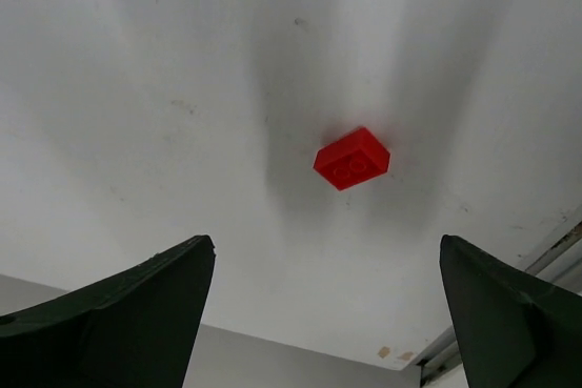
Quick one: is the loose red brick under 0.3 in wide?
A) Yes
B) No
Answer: B)
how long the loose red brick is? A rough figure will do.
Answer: 1 in
